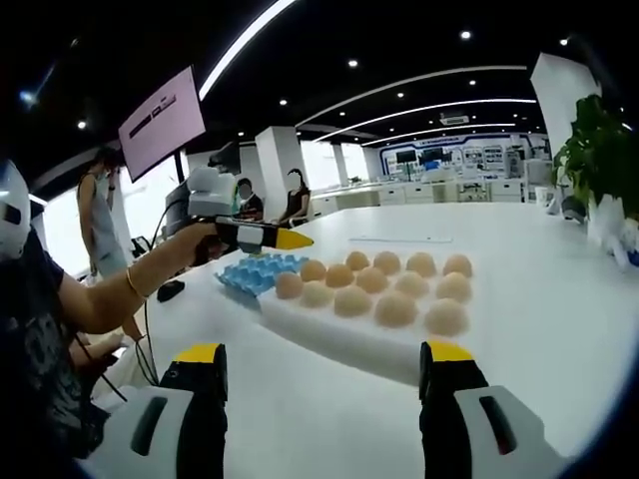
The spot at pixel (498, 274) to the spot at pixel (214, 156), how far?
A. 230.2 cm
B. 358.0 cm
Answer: A.
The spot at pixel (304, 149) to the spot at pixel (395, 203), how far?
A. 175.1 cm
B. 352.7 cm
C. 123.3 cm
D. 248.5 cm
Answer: B.
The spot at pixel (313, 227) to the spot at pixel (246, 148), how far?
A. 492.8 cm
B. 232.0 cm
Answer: A.
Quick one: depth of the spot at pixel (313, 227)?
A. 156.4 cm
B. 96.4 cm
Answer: B.
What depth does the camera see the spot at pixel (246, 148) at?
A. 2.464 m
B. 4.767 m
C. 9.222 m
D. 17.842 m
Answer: B.
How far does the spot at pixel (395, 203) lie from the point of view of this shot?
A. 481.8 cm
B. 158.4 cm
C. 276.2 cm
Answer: C.
